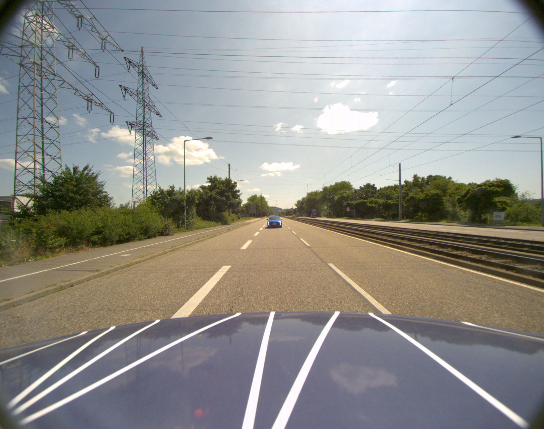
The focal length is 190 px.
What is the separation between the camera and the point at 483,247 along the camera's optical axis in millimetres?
8240

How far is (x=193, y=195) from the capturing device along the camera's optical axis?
17918 mm

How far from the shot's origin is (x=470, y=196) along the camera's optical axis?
2268 centimetres

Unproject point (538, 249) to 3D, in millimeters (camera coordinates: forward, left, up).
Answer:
(7620, -10605, -1316)

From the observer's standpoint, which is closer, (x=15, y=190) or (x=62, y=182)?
(x=62, y=182)

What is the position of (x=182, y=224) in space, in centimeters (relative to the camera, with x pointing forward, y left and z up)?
(1750, 827, -69)

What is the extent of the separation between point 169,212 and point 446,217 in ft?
128

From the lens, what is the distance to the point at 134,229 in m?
11.0

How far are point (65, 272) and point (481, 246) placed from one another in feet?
54.2

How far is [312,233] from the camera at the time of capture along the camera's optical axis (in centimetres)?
1576

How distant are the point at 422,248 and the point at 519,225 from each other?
21051mm

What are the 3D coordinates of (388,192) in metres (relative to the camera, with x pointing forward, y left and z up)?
(63.94, -38.55, 8.00)

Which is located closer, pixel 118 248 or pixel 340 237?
pixel 118 248

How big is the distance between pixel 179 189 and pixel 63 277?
47.1 feet

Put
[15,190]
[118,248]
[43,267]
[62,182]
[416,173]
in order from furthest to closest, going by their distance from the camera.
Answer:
[416,173], [15,190], [62,182], [118,248], [43,267]

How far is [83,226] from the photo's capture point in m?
8.01

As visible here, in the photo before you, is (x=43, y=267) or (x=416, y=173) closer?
(x=43, y=267)

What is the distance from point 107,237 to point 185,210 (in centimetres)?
820

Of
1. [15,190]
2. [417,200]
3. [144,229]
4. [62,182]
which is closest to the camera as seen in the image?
[144,229]

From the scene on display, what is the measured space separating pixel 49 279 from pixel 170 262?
2990mm

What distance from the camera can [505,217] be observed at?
24.2m

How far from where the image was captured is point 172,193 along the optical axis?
58.3 ft

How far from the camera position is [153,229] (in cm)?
1248
